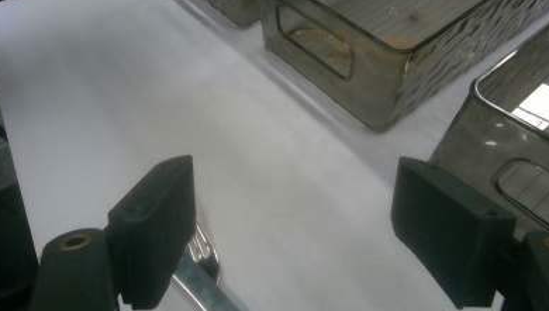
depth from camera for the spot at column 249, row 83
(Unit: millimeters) 274 millimeters
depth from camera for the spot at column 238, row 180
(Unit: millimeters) 221 millimeters
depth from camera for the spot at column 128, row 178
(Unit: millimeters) 231 millimeters
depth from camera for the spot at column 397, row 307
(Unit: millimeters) 169 millimeters
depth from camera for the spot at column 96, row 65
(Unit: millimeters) 310 millimeters
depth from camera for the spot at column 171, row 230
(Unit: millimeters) 77 millimeters
